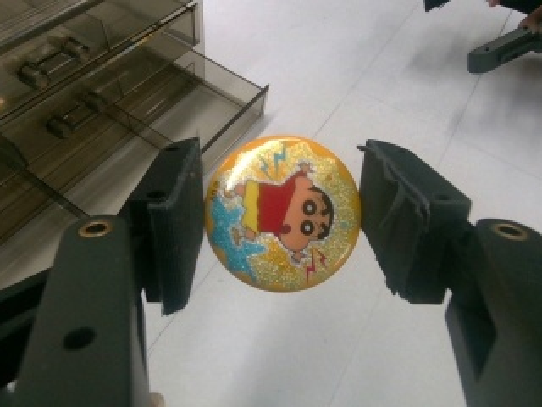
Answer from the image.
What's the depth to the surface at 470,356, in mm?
68
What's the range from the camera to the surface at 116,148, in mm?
252
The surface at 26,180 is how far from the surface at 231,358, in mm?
150
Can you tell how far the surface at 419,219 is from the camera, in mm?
76
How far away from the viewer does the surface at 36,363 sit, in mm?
44
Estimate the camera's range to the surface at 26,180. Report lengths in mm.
200
